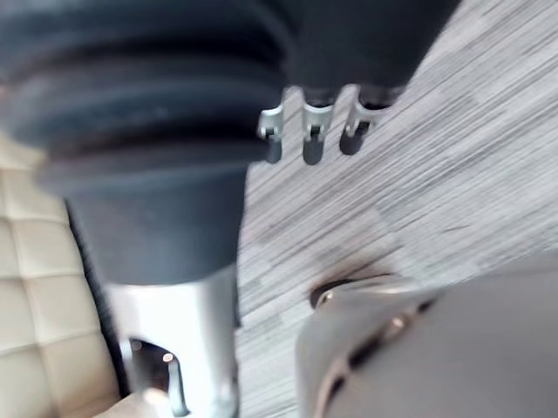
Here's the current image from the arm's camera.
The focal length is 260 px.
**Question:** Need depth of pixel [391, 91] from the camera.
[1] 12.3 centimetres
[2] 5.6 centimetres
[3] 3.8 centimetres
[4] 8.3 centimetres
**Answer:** 4

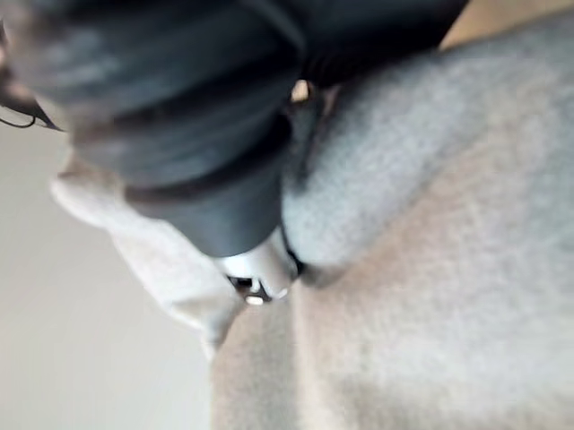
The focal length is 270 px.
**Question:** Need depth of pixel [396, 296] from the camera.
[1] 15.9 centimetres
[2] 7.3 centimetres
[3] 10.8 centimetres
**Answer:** 2

